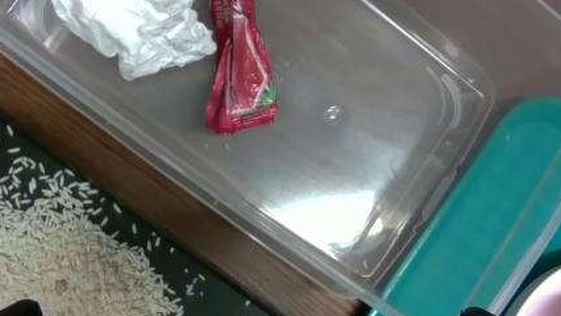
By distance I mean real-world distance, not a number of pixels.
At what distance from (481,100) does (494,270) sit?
152mm

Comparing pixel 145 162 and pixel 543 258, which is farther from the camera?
pixel 543 258

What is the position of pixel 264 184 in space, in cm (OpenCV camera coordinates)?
(-1.1, 1.8, 28.2)

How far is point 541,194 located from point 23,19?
1.014 ft

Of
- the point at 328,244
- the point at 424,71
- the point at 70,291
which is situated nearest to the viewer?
the point at 70,291

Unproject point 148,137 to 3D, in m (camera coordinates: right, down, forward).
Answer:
(-0.083, -0.013, 0.263)

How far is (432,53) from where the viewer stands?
314mm

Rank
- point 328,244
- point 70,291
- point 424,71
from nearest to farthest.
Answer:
1. point 70,291
2. point 328,244
3. point 424,71

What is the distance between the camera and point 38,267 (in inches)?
9.74

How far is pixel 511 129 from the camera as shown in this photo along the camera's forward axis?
1.043 feet

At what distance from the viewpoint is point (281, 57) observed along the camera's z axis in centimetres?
29.3

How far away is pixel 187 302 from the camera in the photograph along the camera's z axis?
0.869ft

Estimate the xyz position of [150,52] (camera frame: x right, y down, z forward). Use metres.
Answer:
(-0.068, -0.055, 0.220)

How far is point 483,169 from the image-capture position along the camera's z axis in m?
0.313

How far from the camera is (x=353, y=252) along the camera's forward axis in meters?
0.290

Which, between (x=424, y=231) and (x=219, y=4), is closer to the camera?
(x=219, y=4)

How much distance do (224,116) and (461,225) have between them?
184 mm

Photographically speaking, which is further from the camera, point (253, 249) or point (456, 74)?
point (456, 74)

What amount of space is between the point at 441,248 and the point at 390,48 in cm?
14.4

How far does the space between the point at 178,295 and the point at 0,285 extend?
0.349 feet

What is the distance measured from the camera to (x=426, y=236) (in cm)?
29.6

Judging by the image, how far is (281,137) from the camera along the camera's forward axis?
28.7cm

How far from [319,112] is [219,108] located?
74 millimetres
